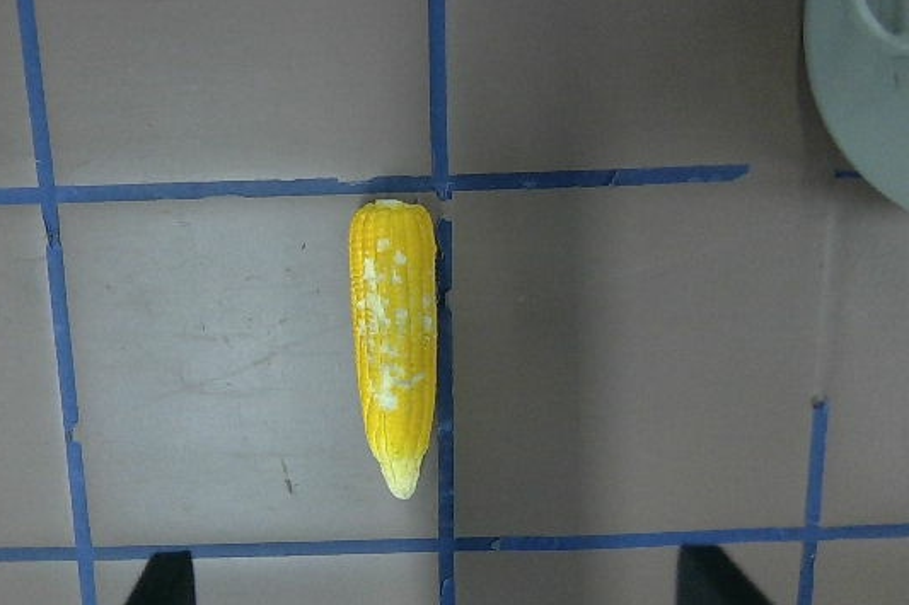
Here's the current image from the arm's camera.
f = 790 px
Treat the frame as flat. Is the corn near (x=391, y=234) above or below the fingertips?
Above.

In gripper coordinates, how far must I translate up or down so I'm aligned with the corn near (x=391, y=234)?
Up 0.054 m.

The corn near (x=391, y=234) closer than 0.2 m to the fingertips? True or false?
False.

